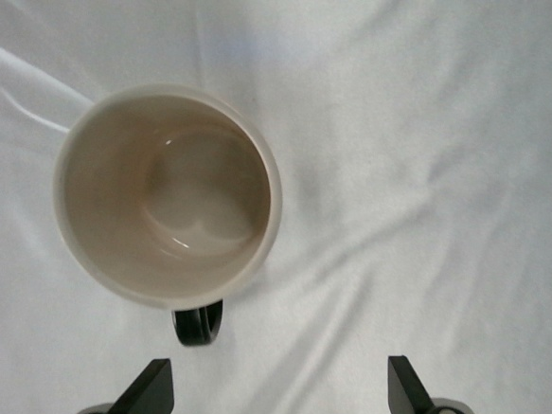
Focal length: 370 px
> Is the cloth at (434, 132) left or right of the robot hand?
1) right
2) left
1) right
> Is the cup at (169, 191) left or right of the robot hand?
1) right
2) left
2) left
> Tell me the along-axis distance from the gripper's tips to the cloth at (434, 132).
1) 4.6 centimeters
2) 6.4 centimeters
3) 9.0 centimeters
3) 9.0 centimeters
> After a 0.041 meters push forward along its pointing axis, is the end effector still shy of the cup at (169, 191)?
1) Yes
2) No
1) Yes
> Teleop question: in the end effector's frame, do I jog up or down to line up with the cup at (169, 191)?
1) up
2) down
1) up
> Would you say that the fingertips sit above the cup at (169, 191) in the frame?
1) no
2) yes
1) no
